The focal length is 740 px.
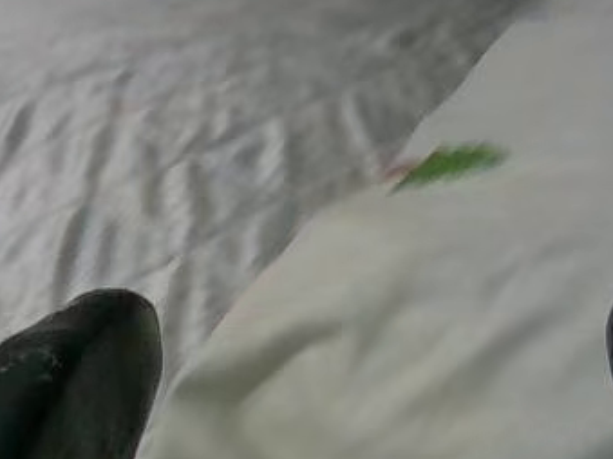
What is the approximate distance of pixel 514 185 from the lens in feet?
0.897

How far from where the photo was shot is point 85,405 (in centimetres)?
7.6

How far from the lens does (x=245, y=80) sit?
2.320 feet

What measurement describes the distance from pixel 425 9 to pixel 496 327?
716mm

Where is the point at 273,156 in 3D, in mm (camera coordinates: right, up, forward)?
(-26, 57, 589)

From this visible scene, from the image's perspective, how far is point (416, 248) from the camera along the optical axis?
0.258 metres

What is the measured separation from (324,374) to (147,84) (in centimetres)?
51.3

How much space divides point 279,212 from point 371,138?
13.7 cm

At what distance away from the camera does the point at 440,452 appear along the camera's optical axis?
0.709 feet

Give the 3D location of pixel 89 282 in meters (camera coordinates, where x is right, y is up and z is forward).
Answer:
(-0.132, -0.033, 0.454)

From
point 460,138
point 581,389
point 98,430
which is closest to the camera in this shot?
point 98,430

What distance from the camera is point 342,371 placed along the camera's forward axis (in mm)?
242

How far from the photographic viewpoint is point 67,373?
0.073 m

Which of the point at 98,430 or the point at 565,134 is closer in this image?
the point at 98,430

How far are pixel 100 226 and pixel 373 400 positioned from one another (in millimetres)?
321

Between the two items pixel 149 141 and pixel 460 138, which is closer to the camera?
pixel 460 138

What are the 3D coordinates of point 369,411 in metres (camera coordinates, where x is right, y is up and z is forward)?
(0.020, -0.058, 0.232)

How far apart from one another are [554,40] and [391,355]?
0.748ft

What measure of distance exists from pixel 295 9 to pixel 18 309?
0.555m

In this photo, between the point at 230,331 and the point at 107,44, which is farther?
the point at 107,44

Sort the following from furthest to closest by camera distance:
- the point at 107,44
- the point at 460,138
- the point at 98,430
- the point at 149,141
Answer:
the point at 107,44
the point at 149,141
the point at 460,138
the point at 98,430

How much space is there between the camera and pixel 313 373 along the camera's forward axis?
248 mm

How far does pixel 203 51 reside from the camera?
0.767 m
